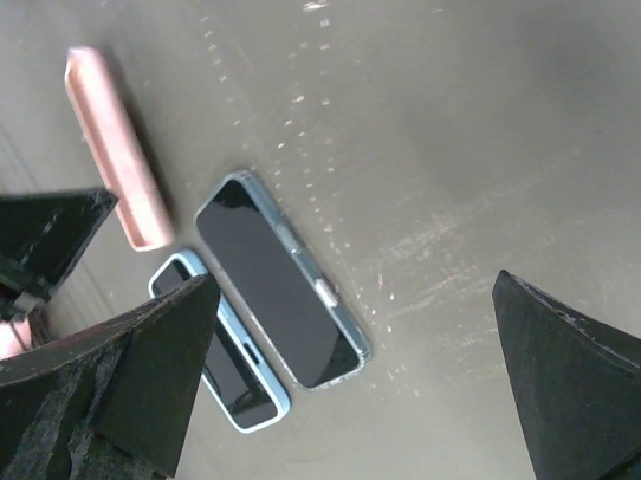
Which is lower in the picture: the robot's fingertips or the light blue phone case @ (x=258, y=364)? The light blue phone case @ (x=258, y=364).
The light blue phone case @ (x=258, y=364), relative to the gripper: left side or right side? Left.
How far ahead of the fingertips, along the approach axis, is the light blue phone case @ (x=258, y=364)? 2.4 in.
